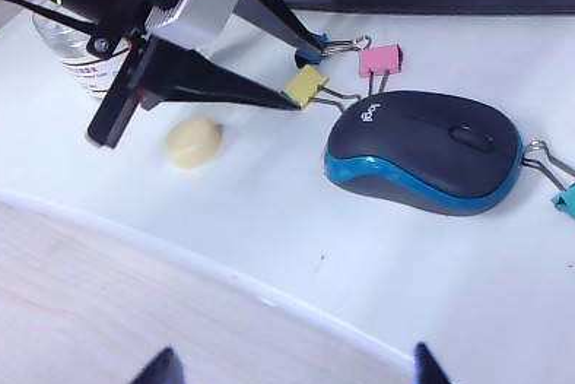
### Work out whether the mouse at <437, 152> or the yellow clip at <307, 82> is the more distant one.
The yellow clip.

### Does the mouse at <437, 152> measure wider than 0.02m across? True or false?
True.

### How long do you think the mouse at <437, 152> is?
0.090m.

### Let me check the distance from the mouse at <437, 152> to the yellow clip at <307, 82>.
0.137m.

